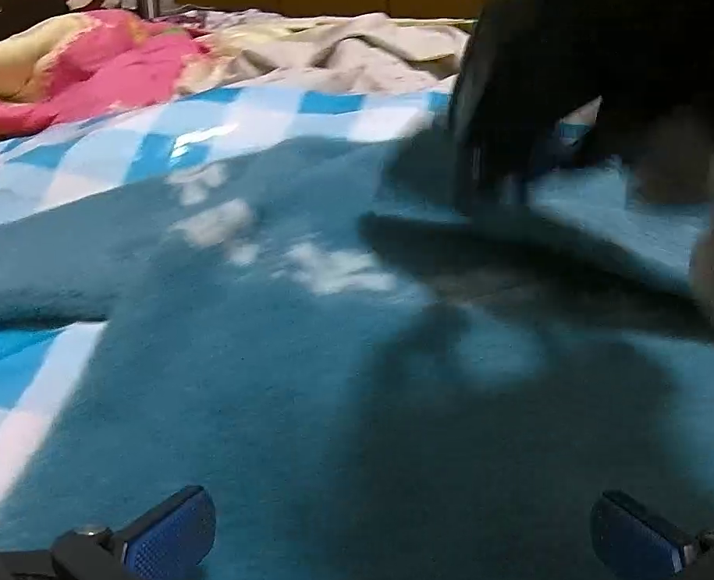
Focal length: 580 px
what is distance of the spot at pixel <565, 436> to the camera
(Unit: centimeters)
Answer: approx. 20 centimeters
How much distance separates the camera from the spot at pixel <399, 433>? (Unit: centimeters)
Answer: approx. 20 centimeters
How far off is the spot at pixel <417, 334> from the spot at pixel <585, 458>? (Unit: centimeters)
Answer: approx. 9 centimeters
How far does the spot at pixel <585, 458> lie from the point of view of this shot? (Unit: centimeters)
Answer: approx. 19 centimeters
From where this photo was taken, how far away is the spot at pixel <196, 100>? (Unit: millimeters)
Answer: approx. 475 millimeters
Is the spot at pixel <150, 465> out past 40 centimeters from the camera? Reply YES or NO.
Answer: NO
